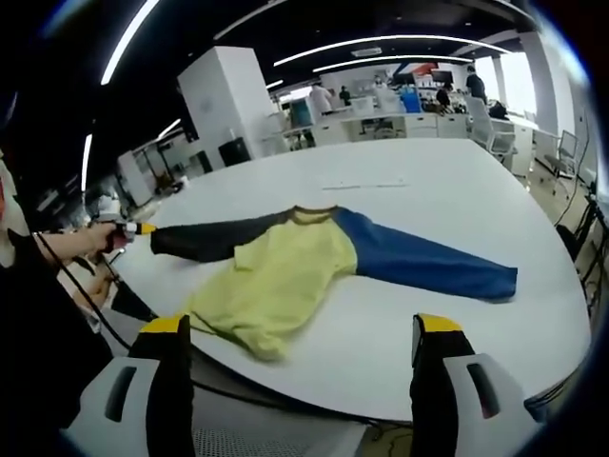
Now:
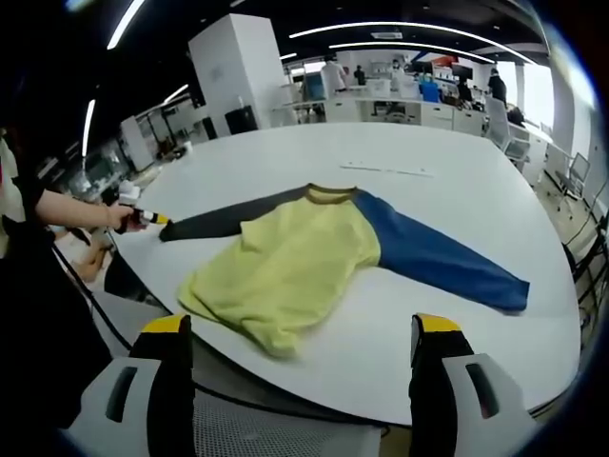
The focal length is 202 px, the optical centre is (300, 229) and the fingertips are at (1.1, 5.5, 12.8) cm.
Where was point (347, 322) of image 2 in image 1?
[329, 325]
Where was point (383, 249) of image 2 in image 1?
[359, 259]
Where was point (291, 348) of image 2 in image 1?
[275, 350]
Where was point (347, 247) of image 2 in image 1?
[326, 259]
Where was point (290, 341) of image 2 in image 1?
[274, 343]
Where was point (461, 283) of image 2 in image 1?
[439, 279]
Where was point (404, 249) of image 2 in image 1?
[381, 256]
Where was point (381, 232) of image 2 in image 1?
[358, 244]
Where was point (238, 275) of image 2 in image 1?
[231, 292]
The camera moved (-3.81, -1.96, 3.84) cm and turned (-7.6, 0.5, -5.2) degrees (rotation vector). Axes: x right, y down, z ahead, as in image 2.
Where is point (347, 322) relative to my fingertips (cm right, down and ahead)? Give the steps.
Match in image 1: (329, 325)
Lens distortion: too large to triangulate
Depth ≈ 25.3 cm
Right of the camera ≈ 6.5 cm
Down from the camera ≈ 12.9 cm
Offset = (right, down, depth) − fingertips = (6.5, 12.9, 25.3) − (1.1, 5.5, 12.8) = (5.4, 7.4, 12.5) cm
If I closed now, would that point be between the fingertips? no
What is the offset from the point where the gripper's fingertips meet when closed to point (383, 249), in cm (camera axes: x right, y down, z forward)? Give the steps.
Match in image 1: (359, 259)
Lens distortion: too large to triangulate
Depth ≈ 32.0 cm
Right of the camera ≈ 13.9 cm
Down from the camera ≈ 3.5 cm
Offset = (right, down, depth) − fingertips = (13.9, 3.5, 32.0) − (1.1, 5.5, 12.8) = (12.8, -2.0, 19.2) cm
If I closed now, would that point be between the fingertips? no
